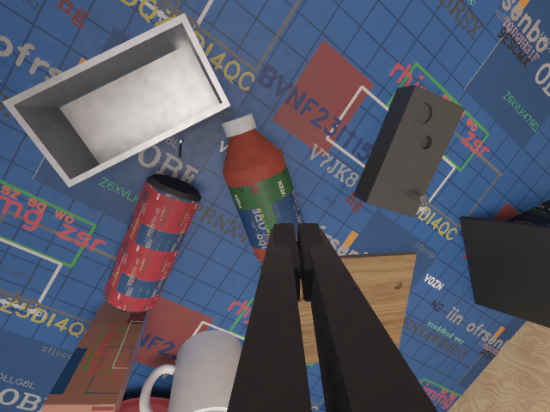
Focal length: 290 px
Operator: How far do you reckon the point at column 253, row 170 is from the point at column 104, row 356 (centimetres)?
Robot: 21.3
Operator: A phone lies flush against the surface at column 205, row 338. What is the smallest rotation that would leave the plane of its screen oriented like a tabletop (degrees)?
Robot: 89
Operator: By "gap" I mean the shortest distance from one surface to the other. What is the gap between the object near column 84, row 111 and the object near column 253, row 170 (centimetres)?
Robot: 1.0
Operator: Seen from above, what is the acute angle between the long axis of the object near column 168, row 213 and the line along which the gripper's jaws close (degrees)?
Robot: 64
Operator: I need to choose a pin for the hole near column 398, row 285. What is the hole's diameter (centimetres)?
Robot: 1.2
